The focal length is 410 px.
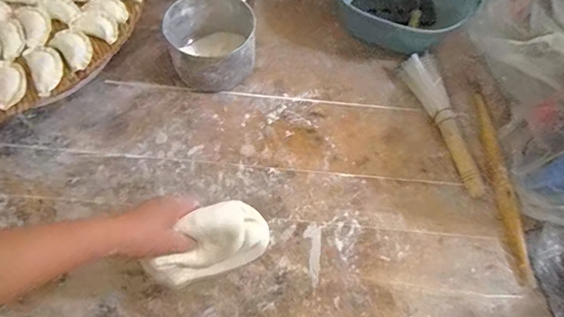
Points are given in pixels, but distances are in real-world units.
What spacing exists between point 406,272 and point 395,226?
0.218ft

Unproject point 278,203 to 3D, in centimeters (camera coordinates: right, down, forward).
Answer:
(-0.5, 6.8, 61.4)

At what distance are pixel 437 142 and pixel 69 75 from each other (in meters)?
0.541

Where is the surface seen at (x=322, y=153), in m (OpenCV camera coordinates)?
(0.065, -0.008, 0.651)

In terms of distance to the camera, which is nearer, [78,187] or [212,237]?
[212,237]

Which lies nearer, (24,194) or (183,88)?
(24,194)

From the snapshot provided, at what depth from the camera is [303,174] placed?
63.5 centimetres

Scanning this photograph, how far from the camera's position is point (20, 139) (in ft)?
2.125

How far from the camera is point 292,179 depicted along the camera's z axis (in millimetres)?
630

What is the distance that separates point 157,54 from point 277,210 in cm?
35.1

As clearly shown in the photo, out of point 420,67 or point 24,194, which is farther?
point 420,67

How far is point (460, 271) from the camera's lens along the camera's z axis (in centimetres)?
57.9

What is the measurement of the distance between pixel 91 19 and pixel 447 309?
24.24 inches

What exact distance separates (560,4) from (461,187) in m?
0.276

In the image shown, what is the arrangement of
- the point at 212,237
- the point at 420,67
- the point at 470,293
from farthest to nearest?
the point at 420,67 → the point at 470,293 → the point at 212,237

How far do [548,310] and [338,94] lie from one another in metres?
0.438

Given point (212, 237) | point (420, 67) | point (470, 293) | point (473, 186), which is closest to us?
point (212, 237)

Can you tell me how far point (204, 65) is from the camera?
0.636 metres

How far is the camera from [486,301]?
56.1 cm

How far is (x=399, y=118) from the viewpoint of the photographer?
0.687 meters

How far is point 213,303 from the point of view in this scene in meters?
0.549

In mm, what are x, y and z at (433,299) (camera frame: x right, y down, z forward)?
(207, 192, 561)

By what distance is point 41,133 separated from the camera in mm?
652
